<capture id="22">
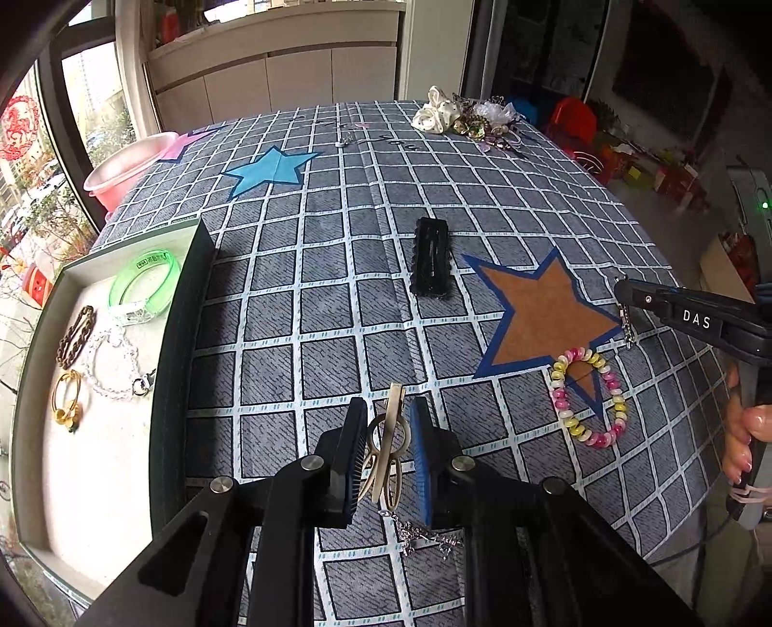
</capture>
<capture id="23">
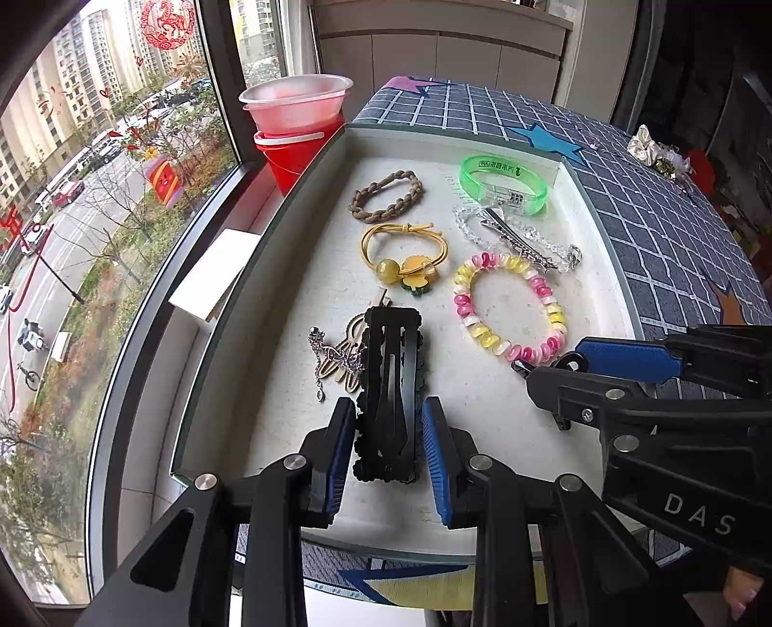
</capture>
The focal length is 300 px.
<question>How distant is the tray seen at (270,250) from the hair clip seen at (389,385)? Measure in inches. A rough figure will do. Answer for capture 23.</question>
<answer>4 inches</answer>
